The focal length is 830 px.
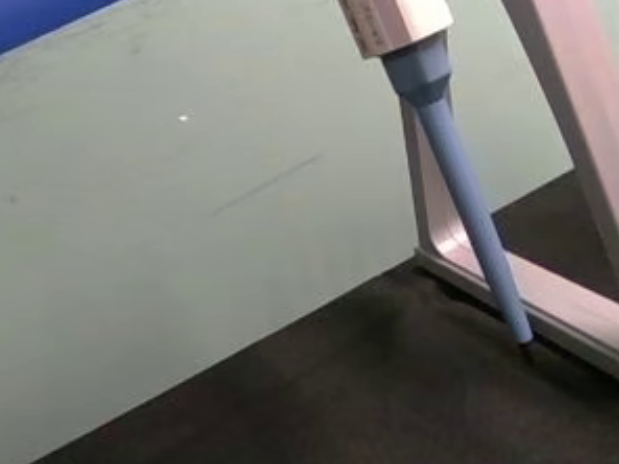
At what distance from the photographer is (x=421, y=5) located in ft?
0.778

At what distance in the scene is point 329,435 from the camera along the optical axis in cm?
35.2

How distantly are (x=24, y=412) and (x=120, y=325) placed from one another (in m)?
0.116

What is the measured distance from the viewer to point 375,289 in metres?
0.439

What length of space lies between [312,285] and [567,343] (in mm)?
469

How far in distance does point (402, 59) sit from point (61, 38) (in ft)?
1.519

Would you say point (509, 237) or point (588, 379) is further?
point (509, 237)

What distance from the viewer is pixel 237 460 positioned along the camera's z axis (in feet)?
1.168

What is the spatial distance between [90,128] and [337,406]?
394mm

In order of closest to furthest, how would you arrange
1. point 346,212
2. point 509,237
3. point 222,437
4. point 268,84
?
point 222,437 → point 509,237 → point 268,84 → point 346,212

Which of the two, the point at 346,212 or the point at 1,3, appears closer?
the point at 1,3

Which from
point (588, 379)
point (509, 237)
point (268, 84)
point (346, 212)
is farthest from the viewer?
point (346, 212)

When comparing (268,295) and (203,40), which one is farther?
(268,295)

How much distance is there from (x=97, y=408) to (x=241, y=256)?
19.4 centimetres

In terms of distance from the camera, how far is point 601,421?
1.025ft

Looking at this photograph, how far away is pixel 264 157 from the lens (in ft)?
2.461

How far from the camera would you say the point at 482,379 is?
35.3 cm

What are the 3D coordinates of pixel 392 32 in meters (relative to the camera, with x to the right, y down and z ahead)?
(0.023, -0.057, 0.240)

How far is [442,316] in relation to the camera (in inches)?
15.77

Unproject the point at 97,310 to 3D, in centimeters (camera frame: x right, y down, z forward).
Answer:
(-18.9, 7.0, 71.8)

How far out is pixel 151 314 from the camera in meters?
0.743

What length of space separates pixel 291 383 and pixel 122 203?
14.07 inches

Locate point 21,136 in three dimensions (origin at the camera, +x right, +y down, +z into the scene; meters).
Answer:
(-0.233, -0.077, 0.646)
